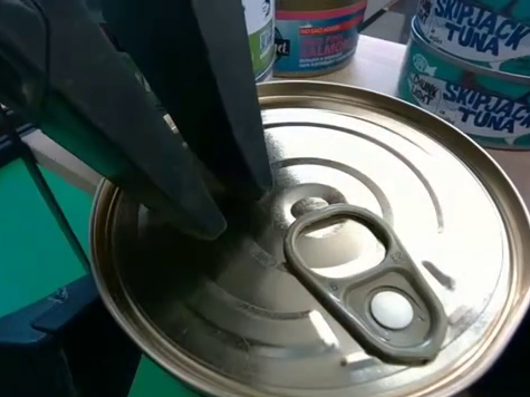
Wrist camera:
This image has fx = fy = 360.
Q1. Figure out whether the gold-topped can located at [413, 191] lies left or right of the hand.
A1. right

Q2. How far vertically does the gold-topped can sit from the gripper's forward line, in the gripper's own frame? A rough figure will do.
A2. 1 inch up

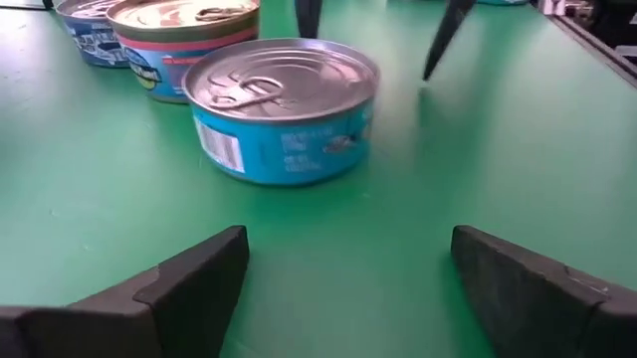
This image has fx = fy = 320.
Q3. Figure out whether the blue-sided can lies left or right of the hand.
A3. left

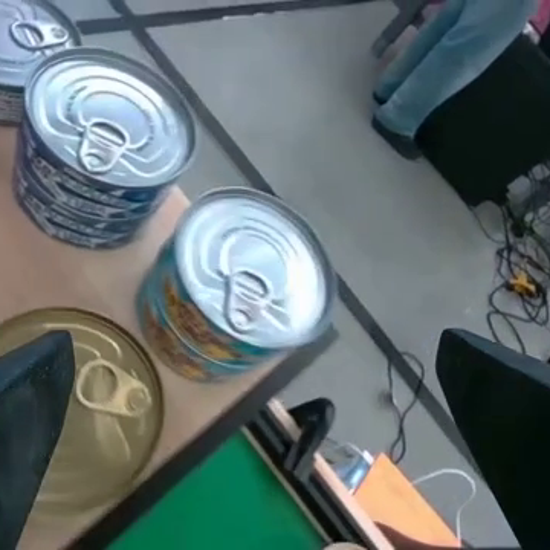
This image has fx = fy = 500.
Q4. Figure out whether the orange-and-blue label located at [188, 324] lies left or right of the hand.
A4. left

